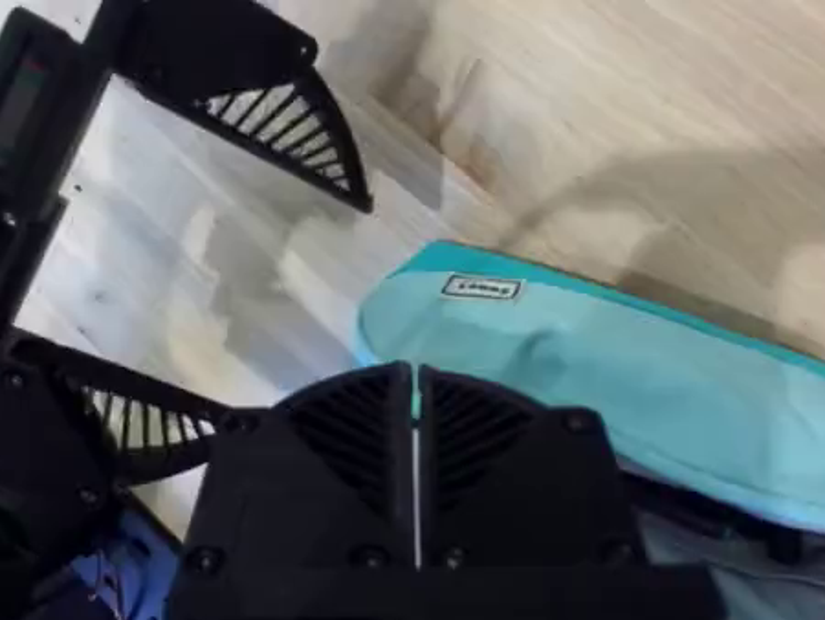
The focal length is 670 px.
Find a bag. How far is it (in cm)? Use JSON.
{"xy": [785, 476], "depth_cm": 22.7}
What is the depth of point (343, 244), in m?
0.356
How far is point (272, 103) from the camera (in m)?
0.236
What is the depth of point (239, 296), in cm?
38.1
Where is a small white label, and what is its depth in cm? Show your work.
Position in the image: (466, 285)
Opposite edges: (446, 284), (519, 290)
Size in pixels = √((519 - 446)² + (290 - 284)²) = 73 px
Actual size ≈ 3.2 cm
Distance = focal length × actual size / size in pixels = 670 × 3.2 / 73 = 29.4 cm
